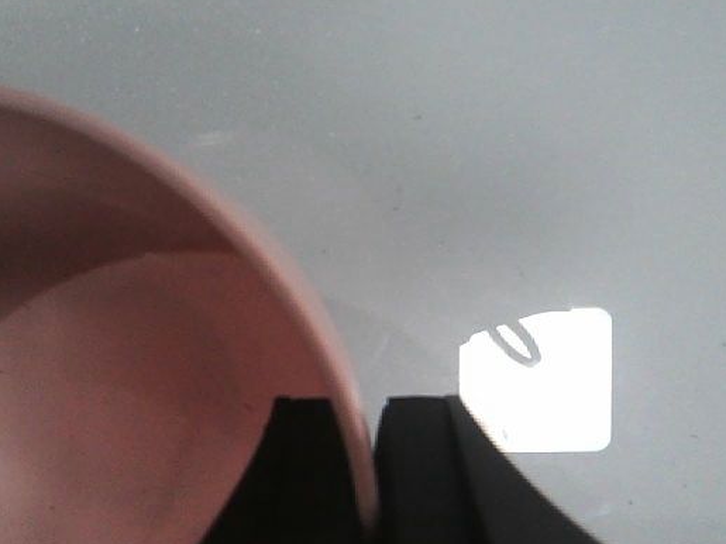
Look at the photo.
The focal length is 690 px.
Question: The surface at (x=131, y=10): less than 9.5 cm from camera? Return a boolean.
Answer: False

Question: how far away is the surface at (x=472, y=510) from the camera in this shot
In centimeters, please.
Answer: 8.1 cm.

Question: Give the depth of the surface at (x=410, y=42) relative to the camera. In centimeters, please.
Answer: 19.5 cm.

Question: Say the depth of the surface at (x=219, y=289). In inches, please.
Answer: 6.6 in.

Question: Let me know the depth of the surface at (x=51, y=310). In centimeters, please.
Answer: 16.8 cm.

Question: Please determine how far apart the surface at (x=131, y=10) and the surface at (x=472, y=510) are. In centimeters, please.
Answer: 17.5 cm.

